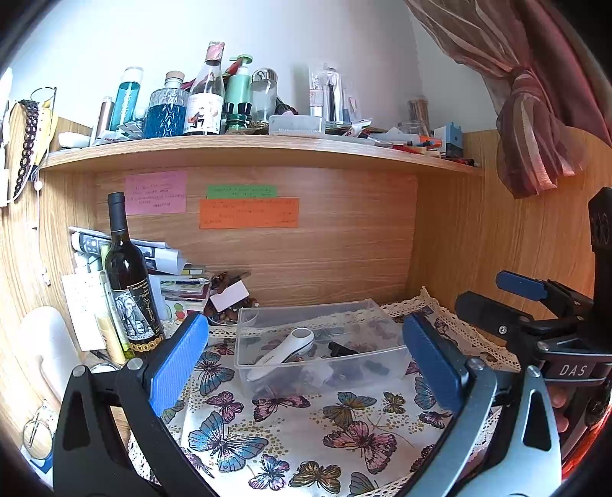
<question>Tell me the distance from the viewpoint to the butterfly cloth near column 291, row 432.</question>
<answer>0.225 m.</answer>
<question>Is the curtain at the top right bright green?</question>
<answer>No, it is reddish-pink.</answer>
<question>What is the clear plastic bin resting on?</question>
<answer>It is resting on a white cloth printed with colorful butterflies.</answer>
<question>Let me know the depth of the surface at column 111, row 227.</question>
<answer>0.248 m.</answer>
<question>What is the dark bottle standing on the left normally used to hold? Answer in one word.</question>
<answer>Wine</answer>
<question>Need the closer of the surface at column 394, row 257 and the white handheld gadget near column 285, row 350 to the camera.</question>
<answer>The white handheld gadget near column 285, row 350.</answer>
